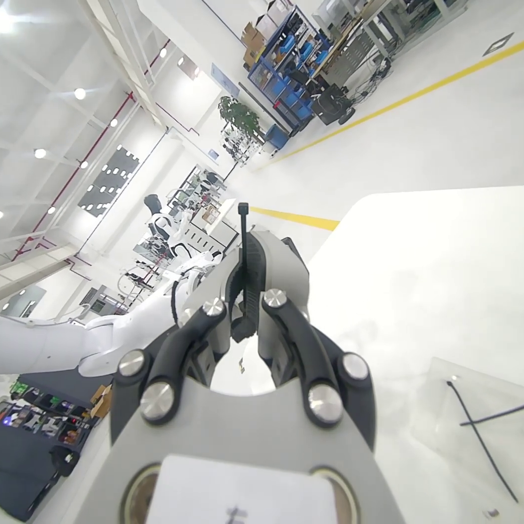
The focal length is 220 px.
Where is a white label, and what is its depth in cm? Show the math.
Pixel: (195, 490)
Edges: (155, 489), (332, 489)
Size in pixels = 332 - 155 = 177 px
Physical size ≈ 3.5 cm
Depth = focal length · physical size / size in pixels = 220 · 3.5 / 177 = 4.4 cm
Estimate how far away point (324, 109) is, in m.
3.340
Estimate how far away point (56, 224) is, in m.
6.183
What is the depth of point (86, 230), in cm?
634.8
